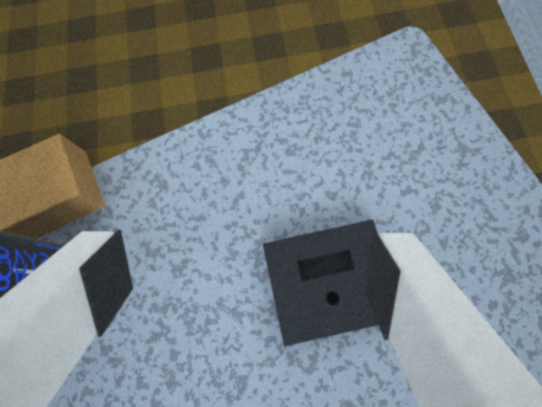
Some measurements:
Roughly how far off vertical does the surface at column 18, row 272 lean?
~0°.
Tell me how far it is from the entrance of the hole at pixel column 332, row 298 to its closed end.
~0.01 m.
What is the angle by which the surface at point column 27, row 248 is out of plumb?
~0°.
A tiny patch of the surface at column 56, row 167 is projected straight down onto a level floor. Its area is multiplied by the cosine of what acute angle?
~0°.
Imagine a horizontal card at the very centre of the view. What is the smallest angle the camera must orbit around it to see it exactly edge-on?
~74°.
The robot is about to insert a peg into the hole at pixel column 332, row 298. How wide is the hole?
~0.01 m.
